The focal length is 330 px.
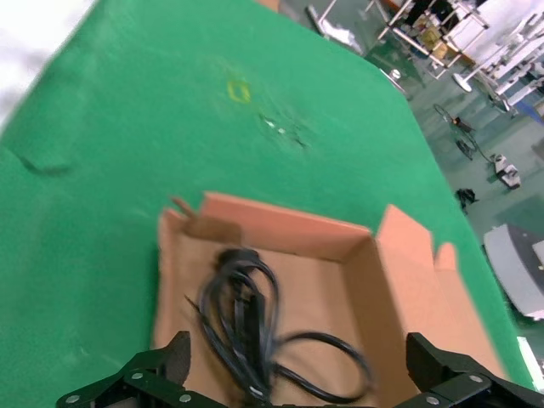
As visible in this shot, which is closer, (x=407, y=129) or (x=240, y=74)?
(x=240, y=74)

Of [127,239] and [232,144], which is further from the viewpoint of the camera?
[232,144]

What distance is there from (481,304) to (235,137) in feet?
1.342

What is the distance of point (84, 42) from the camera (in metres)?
0.313

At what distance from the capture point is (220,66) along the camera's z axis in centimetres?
45.7

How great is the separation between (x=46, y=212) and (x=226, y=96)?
0.864ft

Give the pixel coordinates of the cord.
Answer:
(245, 311)

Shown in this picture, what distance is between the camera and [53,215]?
0.783ft

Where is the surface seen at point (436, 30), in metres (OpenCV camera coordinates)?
(2.078, -2.249, 4.210)

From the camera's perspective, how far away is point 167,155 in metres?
0.327

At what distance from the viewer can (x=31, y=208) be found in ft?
0.753

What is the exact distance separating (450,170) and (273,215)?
3026 millimetres

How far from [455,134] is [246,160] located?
12.170 feet

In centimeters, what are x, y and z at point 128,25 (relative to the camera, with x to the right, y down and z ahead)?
(-17.2, -21.5, 39.2)

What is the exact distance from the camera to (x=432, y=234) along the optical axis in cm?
50.3

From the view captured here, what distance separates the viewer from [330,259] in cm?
35.9

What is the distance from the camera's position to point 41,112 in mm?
256

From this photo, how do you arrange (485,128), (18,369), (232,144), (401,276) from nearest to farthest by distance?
(18,369), (401,276), (232,144), (485,128)
